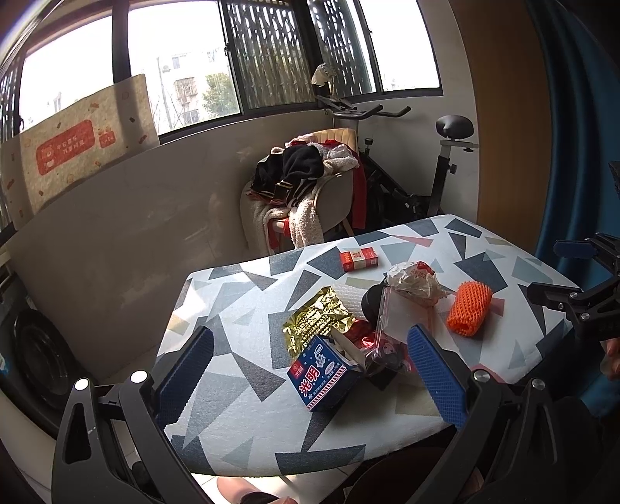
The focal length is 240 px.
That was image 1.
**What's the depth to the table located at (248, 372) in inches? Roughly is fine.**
15

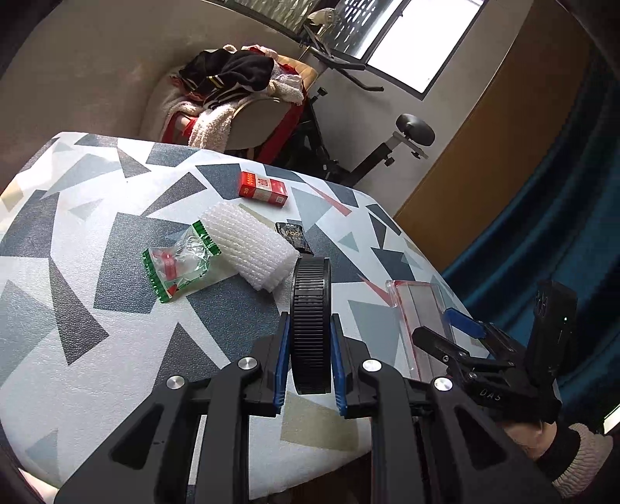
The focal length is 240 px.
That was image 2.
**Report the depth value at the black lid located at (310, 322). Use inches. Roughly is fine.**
4

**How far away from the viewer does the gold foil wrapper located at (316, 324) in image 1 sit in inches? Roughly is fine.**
15

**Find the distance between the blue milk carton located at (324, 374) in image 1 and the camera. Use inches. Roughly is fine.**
11

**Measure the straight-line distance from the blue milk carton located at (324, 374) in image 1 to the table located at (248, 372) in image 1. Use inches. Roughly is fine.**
6

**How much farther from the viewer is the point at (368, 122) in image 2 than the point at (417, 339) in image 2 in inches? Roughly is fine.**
41

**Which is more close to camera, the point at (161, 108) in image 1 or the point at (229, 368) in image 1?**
point at (229, 368) in image 1

